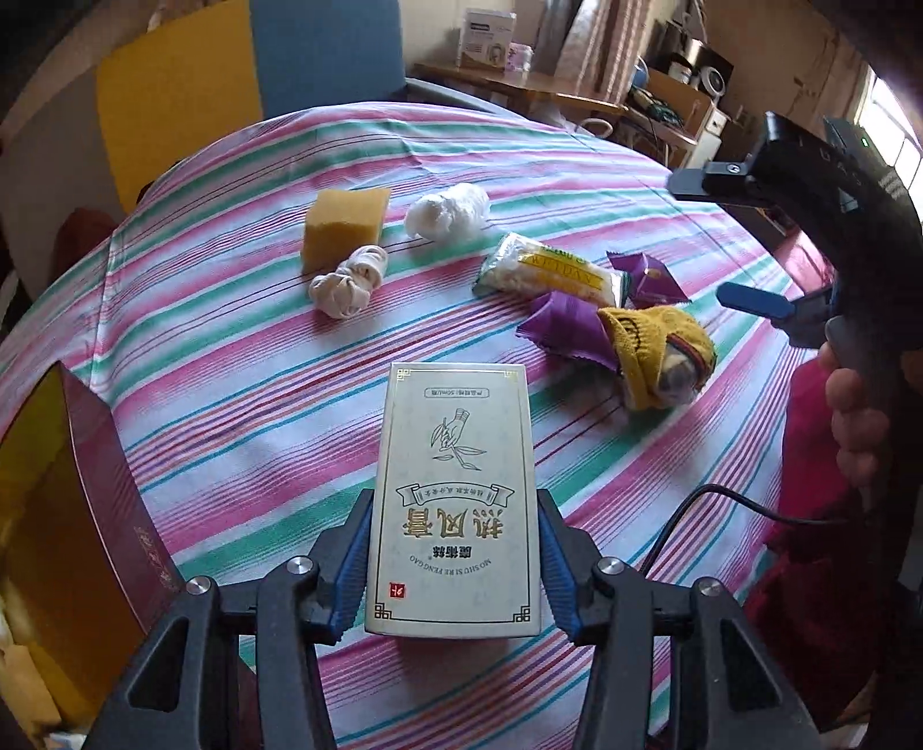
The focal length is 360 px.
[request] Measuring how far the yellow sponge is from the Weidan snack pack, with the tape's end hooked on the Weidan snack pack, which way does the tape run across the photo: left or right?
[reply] left
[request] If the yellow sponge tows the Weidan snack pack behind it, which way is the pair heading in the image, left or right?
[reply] left
